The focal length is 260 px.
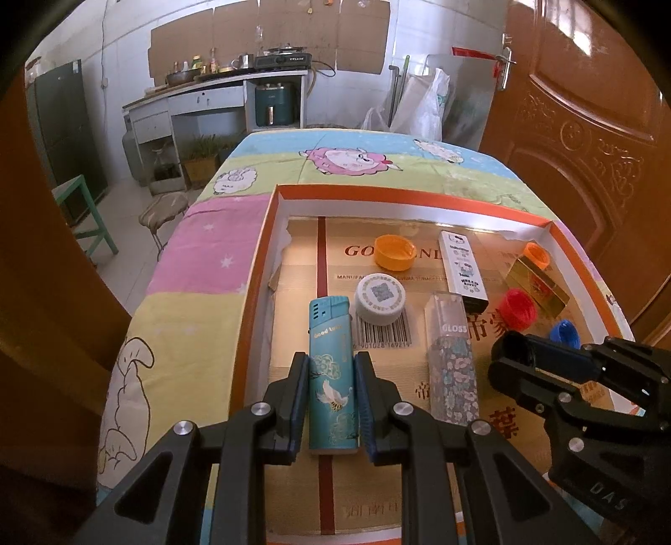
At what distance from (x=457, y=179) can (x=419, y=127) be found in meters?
1.06

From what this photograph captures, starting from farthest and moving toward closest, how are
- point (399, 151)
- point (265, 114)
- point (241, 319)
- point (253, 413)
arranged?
point (265, 114), point (399, 151), point (241, 319), point (253, 413)

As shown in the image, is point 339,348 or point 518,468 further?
point 339,348

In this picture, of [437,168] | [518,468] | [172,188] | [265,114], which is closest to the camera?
[518,468]

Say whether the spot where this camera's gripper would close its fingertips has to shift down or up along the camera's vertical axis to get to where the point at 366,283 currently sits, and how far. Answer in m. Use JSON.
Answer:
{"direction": "up", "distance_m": 0.041}

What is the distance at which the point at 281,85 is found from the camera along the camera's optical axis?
1.12 meters

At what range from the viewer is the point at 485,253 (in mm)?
201

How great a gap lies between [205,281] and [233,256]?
1.17 inches

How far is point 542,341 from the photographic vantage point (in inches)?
4.46

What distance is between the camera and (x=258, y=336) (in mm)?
131

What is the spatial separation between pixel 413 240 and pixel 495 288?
7.8 centimetres

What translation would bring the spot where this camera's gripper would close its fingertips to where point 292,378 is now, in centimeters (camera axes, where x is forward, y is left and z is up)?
(-3.2, 1.6, 0.1)

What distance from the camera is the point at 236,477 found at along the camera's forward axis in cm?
4.9

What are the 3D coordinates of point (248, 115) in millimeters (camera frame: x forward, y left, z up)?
(1188, 495, 1045)

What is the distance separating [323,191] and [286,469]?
19.2 centimetres

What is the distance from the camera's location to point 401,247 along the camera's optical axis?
0.18 meters

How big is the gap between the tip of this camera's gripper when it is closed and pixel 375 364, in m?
0.02

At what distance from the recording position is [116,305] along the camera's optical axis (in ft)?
0.45

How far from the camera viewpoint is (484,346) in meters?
0.14

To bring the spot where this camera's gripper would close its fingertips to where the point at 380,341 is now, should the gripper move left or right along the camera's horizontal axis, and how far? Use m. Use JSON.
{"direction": "right", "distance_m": 0.027}

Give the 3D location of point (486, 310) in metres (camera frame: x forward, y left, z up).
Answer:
(0.159, -0.108, -0.012)

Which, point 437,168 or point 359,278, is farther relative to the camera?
point 437,168

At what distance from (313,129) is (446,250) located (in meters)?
0.39

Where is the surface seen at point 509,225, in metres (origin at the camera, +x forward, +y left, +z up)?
(0.217, -0.185, 0.071)

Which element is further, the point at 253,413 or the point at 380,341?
the point at 380,341

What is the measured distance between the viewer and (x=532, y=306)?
148 millimetres

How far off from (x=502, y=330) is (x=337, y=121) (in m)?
1.91
